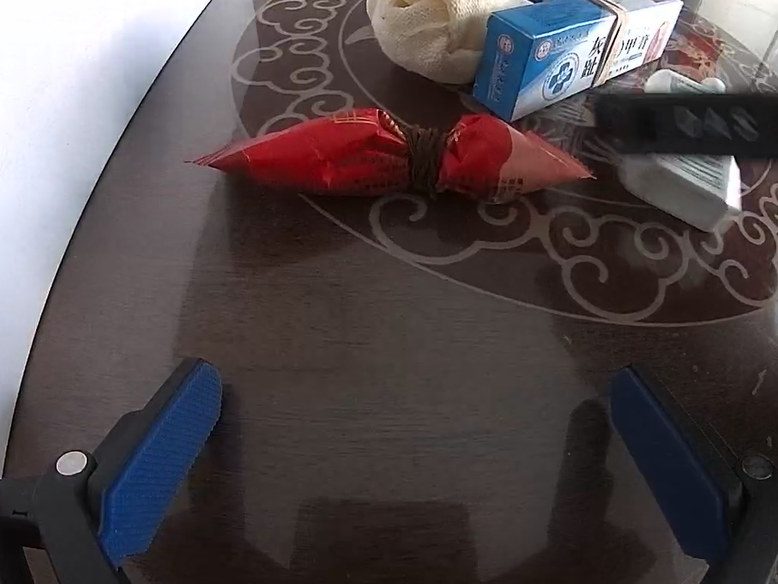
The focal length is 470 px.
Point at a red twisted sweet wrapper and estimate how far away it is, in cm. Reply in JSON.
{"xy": [355, 153], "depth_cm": 14.1}
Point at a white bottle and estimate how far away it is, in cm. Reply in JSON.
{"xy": [690, 187], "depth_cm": 14.7}
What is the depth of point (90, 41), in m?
0.135
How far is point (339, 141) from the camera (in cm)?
13.8
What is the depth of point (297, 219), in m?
0.152
